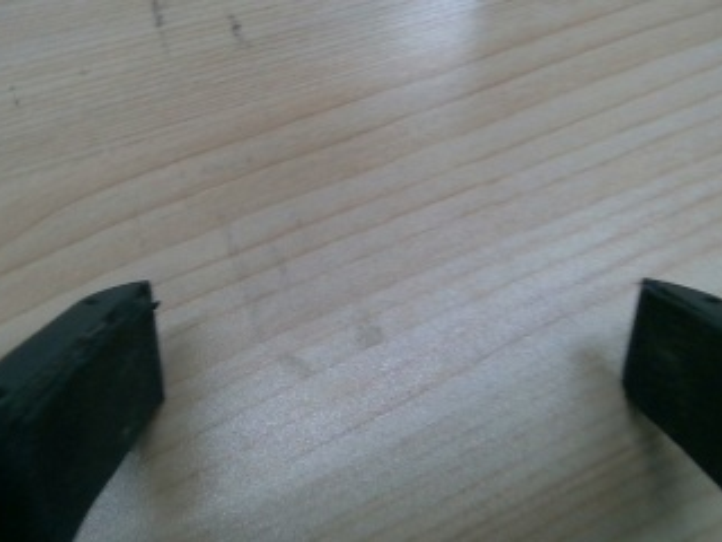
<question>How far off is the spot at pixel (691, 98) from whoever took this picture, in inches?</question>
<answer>5.2 inches</answer>
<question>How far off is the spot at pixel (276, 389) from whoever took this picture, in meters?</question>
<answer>0.095 meters</answer>
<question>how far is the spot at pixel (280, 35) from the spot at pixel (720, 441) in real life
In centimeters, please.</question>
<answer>13.7 centimeters</answer>
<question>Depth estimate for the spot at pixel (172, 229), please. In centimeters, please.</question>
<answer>11.1 centimeters</answer>
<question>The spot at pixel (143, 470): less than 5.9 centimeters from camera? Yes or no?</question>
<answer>no</answer>
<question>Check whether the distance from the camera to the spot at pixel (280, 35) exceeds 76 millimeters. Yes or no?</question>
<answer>yes</answer>
